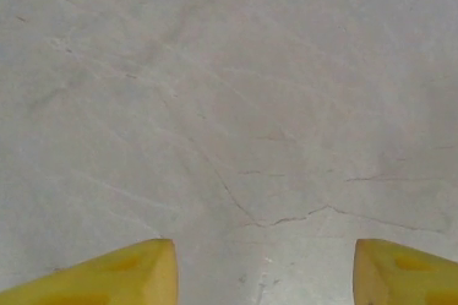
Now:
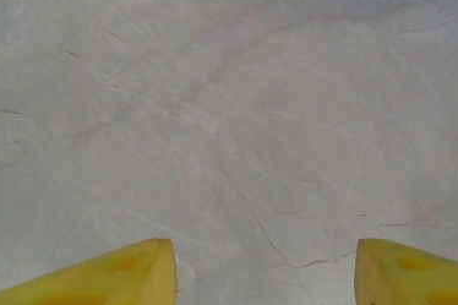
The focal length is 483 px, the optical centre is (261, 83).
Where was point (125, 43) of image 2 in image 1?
[76, 5]
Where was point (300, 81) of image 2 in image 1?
[260, 37]
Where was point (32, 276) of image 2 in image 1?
out of view
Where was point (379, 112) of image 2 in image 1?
[342, 65]
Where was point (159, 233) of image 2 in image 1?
[123, 198]
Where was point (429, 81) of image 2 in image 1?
[393, 31]
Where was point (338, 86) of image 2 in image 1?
[299, 40]
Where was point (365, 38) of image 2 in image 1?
out of view
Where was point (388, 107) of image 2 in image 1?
[352, 59]
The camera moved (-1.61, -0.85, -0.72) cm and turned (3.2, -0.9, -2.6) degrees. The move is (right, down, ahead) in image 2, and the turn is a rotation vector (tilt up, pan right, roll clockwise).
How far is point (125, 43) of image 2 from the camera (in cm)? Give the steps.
Match in image 1: (76, 5)
Lens distortion: small
Without the rotation = (76, 5) rotated by (-3.2, 0.9, 2.6) degrees = (89, 25)
Shift in x = 89 - 125 = -36 px
Pixels from centre = 89 - 261 = -172 px
Depth = (focal length × move right - pixels from centre × move ahead) / shift = (483 × (-1.61) - (-172) × (-0.72)) / (-36) = (-777.63 - 123.84) / (-36) = -901.47 / (-36) = 25.0 cm
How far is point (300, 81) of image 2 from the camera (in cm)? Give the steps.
Match in image 1: (260, 37)
Lens distortion: small
Without the rotation = (260, 37) rotated by (-3.2, 0.9, 2.6) degrees = (269, 64)
Shift in x = 269 - 300 = -31 px
Pixels from centre = 269 - 261 = 8 px
Depth = (focal length × move right - pixels from centre × move ahead) / shift = (483 × (-1.61) - 8 × (-0.72)) / (-31) = (-777.63 - (-5.76)) / (-31) = -771.87 / (-31) = 24.9 cm
